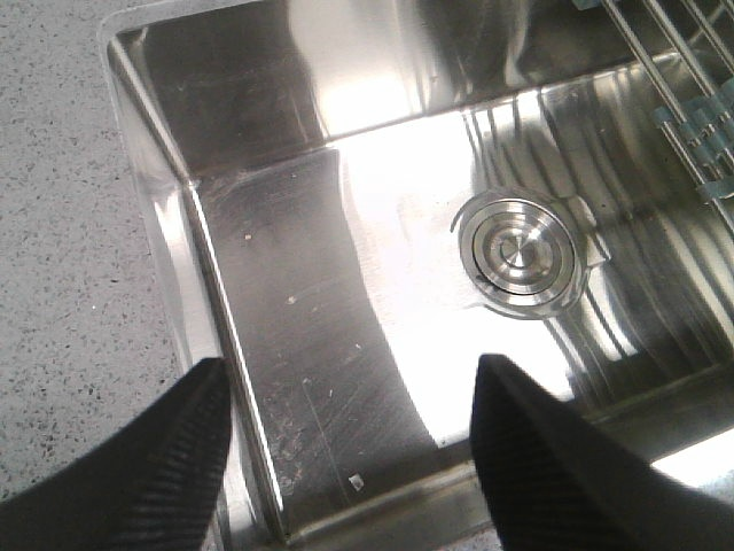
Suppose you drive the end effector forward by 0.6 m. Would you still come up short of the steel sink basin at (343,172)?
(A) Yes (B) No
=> B
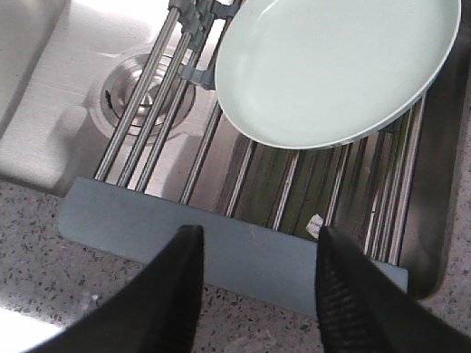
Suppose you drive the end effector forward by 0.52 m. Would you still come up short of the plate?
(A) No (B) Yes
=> A
